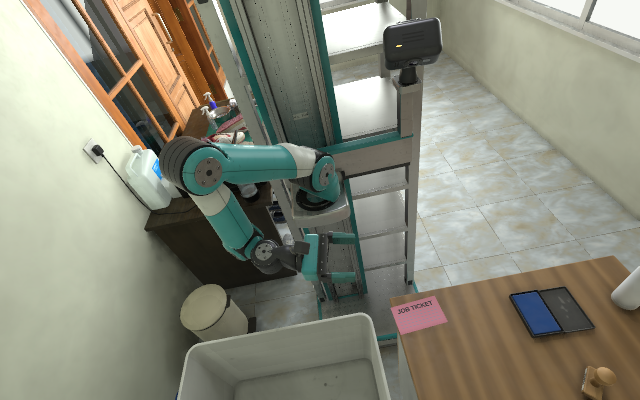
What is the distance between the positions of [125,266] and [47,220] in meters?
0.396

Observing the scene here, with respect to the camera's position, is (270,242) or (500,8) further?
(500,8)

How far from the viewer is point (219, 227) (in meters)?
0.632

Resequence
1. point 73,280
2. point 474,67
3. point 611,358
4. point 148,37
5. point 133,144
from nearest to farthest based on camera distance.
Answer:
point 611,358, point 73,280, point 133,144, point 148,37, point 474,67

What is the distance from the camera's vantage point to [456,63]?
3.662 meters

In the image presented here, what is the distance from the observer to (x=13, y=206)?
37.50 inches

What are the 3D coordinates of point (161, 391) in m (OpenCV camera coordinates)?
(-0.744, 0.899, 1.427)

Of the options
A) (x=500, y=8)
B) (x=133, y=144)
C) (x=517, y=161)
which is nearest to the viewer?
(x=133, y=144)

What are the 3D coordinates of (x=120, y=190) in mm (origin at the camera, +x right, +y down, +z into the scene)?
(-945, -45, 1440)

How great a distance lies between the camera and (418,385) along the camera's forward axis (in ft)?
2.317

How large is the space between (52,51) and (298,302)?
5.538ft

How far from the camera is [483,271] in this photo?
1.797 meters

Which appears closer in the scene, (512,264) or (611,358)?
(611,358)

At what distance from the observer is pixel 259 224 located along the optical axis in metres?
1.641

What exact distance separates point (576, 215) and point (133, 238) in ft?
8.449

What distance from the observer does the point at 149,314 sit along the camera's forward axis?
1.457m

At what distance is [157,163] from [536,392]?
1.742m

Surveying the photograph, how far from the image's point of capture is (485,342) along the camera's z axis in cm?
74.1

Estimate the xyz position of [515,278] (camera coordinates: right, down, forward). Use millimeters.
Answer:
(538, 216, 836)

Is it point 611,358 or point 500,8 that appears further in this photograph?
point 500,8

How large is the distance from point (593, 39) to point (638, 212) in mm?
1069

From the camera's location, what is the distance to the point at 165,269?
1.656 m

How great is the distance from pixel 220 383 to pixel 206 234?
2.662ft
